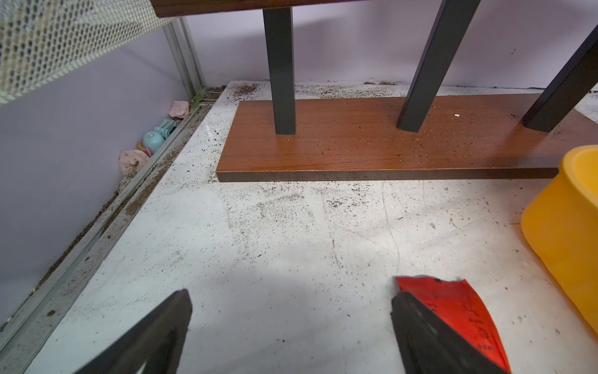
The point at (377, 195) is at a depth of 0.223m.
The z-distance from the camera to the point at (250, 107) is 0.314m.
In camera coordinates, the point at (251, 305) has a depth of 0.160m.
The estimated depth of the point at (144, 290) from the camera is 0.169m.
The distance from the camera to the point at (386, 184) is 0.233m.
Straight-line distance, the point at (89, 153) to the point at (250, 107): 0.207m.
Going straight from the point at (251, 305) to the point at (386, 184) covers 0.175m.
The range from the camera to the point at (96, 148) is 0.265m.
